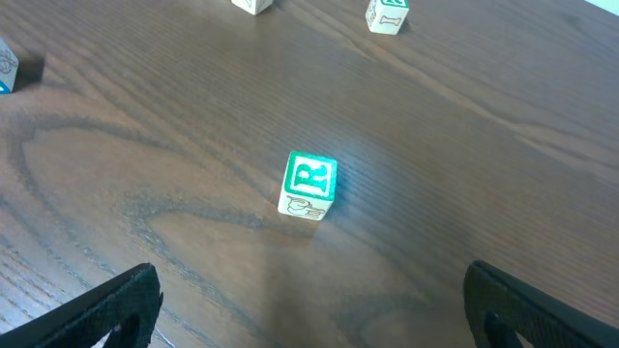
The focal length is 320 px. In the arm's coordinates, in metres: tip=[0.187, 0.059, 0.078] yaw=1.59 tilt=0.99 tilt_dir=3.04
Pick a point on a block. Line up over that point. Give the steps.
Block: at (310, 175)
Where the gripper would land: (276, 322)
Gap right in the picture ~ 0.012 m
Gap up in the picture ~ 0.076 m
Picture right, in the arm's axes = (cos(yaw), sin(yaw)) = (cos(1.59), sin(1.59)) = (-0.019, 1.000)
Picture up, in the arm's axes = (-sin(yaw), cos(yaw)) = (-1.000, -0.019)
Move = gap right * picture right + gap up * picture up = 0.012 * (-0.019, 1.000) + 0.076 * (-1.000, -0.019) = (-0.076, 0.011) m
Target = tip + move = (0.187, 0.059) + (-0.076, 0.011) = (0.111, 0.070) m
Length of the move = sqrt((-0.076)**2 + 0.011**2) = 0.077 m
Lined up already (within 0.02 m)? 0.077 >= 0.02, so no
